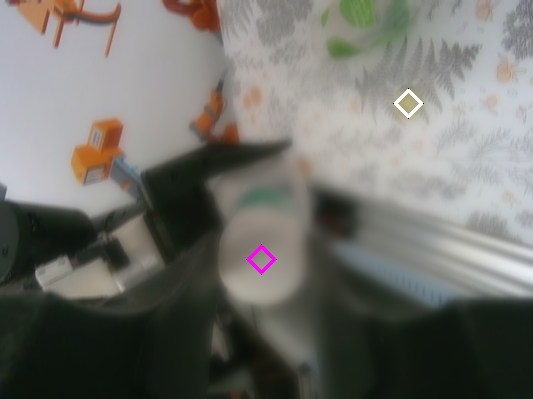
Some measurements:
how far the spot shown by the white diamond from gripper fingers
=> From the fingertips, the distance to the spot shown by the white diamond comes to 31.6 centimeters.
